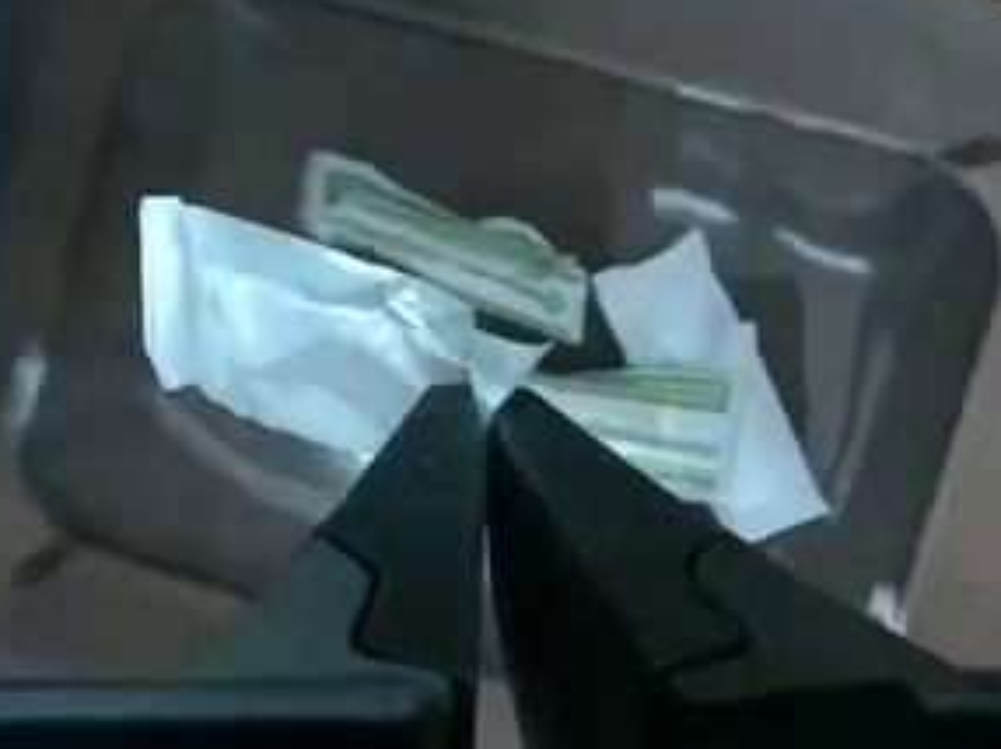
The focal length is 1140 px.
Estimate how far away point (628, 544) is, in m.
0.074
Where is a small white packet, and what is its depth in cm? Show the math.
Position in the image: (491, 260)
Endpoints: (306, 183), (587, 302)
Apparent size = √((587 - 306)² + (302 - 183)²) = 305 px
Physical size ≈ 5.8 cm
Distance from the camera = focal length × physical size / apparent size = 1140 × 5.8 / 305 = 21.7 cm
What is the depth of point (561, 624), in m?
0.079
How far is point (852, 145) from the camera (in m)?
0.211
